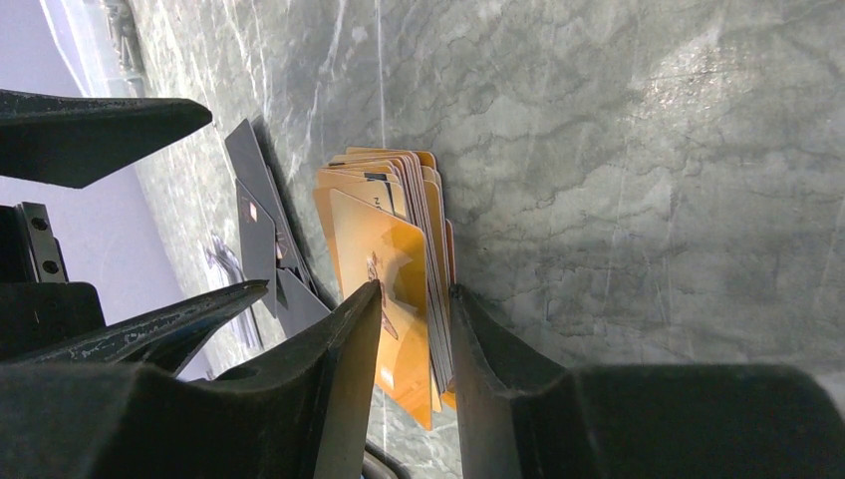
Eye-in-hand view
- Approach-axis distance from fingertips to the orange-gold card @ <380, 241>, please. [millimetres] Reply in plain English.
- In the gripper's forward direction, the gap from the tips to the orange-gold card @ <380, 241> measures 12 mm.
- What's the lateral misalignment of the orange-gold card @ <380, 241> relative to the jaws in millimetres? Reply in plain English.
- The left-right offset of the orange-gold card @ <380, 241> with respect to the end effector is 11 mm to the left.
